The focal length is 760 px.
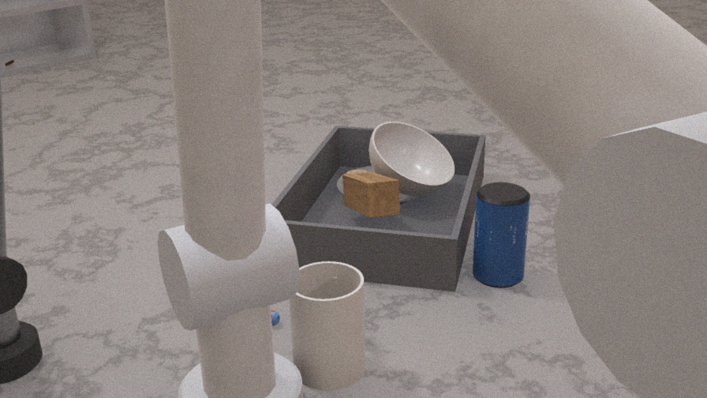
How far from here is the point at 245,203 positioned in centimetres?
63.2

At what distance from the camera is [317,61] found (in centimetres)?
202.3

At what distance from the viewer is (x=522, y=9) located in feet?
0.921

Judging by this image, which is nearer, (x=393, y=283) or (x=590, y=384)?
(x=590, y=384)

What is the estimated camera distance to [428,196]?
1223mm

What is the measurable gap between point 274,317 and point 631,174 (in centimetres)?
70.3

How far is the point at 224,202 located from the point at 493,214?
16.20 inches

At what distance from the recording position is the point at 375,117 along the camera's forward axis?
1597 mm

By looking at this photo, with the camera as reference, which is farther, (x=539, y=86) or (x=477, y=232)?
(x=477, y=232)

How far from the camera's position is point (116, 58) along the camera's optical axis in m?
2.105

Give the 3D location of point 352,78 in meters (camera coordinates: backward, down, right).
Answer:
(-1.869, -0.296, -0.003)

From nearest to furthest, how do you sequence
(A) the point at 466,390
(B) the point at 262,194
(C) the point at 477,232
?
1. (B) the point at 262,194
2. (A) the point at 466,390
3. (C) the point at 477,232

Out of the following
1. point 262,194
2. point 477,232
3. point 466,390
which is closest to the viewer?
point 262,194

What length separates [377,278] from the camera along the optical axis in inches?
38.78

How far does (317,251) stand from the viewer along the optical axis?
0.991 m

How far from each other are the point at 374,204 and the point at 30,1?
1.434 metres

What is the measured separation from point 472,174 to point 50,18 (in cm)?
157.3

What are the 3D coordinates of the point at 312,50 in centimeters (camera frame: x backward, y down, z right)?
(-214.3, -41.9, -11.7)

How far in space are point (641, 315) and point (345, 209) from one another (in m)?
0.949

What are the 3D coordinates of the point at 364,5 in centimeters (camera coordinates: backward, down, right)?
(-272.4, -69.1, 4.1)

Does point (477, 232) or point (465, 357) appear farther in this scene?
point (477, 232)

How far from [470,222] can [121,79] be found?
115.1 centimetres

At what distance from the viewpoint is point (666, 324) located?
235mm
